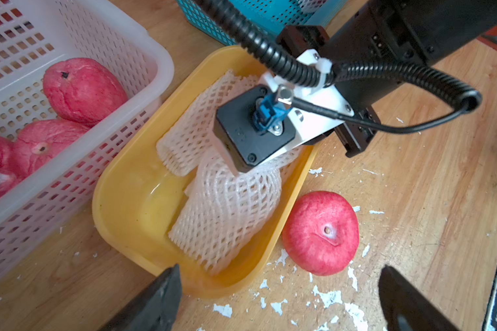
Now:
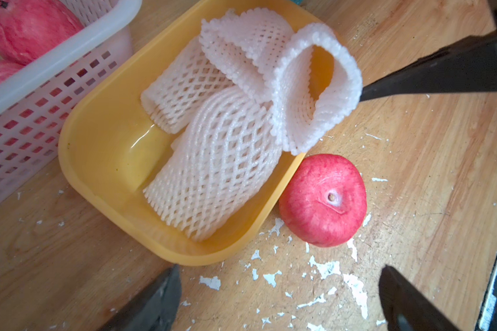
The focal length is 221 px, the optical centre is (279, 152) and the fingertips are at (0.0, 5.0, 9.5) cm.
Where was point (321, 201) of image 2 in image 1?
[318, 234]
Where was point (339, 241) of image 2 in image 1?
[333, 270]
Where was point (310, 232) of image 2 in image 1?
[307, 261]
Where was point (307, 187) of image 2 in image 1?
[305, 221]
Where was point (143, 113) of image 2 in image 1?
[158, 160]
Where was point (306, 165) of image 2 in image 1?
[306, 201]
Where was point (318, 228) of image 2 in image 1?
[314, 258]
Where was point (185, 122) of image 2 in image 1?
[194, 165]
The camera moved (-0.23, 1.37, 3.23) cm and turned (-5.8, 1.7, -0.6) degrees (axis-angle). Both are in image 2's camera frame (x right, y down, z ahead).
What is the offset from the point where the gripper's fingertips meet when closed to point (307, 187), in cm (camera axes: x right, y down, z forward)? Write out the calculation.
In image 1: (305, 221)
Lens distortion: small, but non-square pixels can throw off triangulation
Depth ≈ 16.6 cm
Right of the camera = (x - centre x) · depth / focal length = (307 - 279) · 16.6 / 221 = 2.1 cm
Down from the camera = (y - centre y) · depth / focal length = (187 - 152) · 16.6 / 221 = 2.6 cm
From the fingertips = (right, down, depth) - fingertips = (2.1, 2.6, 16.6) - (0.0, 5.0, 9.5) = (2.1, -2.4, 7.1) cm
Between the fingers? no
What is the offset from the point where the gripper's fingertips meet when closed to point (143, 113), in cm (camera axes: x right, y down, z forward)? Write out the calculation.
In image 1: (158, 160)
Lens distortion: small, but non-square pixels can throw off triangulation
Depth ≈ 21.9 cm
Right of the camera ≈ -13.6 cm
Down from the camera ≈ -3.6 cm
From the fingertips = (right, down, depth) - fingertips = (-13.6, -3.6, 21.9) - (0.0, 5.0, 9.5) = (-13.6, -8.6, 12.4) cm
Between the fingers? no
